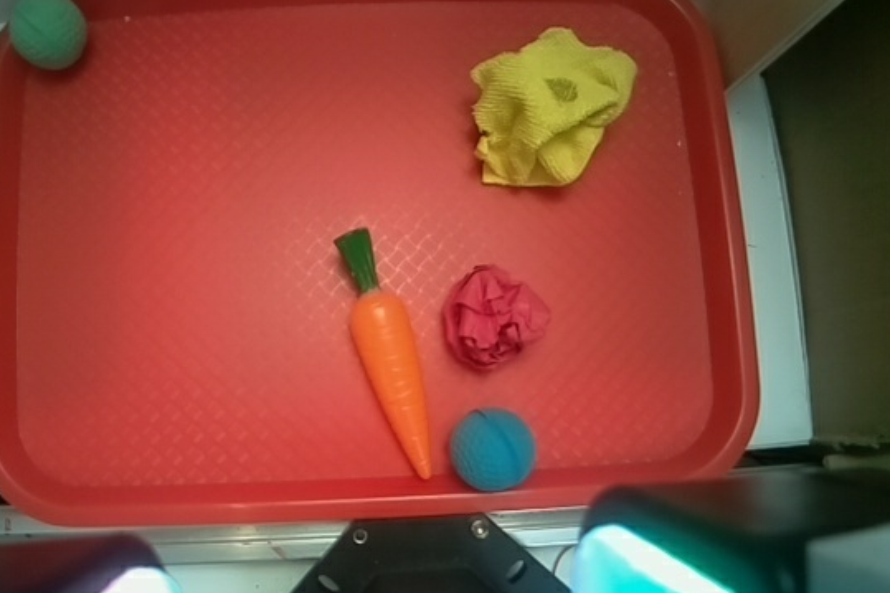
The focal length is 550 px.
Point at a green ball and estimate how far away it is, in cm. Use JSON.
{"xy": [50, 28], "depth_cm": 26.3}
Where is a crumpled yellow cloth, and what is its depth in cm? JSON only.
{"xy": [552, 108], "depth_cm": 24.8}
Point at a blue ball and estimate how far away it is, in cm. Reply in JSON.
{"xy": [492, 450], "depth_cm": 25.3}
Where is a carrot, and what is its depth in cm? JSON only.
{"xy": [392, 355], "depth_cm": 26.3}
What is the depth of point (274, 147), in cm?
28.9
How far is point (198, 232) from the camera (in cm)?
28.5
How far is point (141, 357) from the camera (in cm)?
28.0
